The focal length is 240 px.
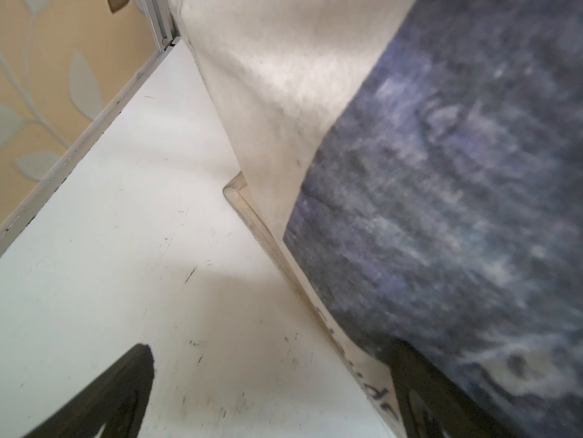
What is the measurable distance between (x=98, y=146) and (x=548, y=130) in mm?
311

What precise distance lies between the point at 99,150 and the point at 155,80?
0.121 meters

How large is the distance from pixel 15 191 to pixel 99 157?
0.103 m

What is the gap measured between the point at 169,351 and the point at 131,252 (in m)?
0.080

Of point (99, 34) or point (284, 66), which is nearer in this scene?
point (284, 66)

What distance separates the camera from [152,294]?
169 mm

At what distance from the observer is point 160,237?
193mm

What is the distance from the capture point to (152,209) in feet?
0.672

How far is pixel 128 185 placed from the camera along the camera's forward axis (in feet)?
0.707

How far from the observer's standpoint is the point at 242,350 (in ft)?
0.519

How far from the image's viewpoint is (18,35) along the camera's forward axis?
212 mm

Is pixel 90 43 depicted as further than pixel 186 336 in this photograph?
Yes

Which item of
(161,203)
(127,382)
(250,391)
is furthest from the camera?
(161,203)

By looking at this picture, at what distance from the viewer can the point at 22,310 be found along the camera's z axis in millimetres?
155

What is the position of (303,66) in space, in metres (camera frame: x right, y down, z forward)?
(0.003, -0.043, 0.074)

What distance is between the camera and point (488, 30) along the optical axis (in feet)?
0.167

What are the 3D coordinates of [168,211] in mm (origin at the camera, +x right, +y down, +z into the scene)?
(-108, -6, 205)

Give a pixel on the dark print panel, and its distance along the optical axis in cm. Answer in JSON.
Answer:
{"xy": [474, 189], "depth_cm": 5.9}
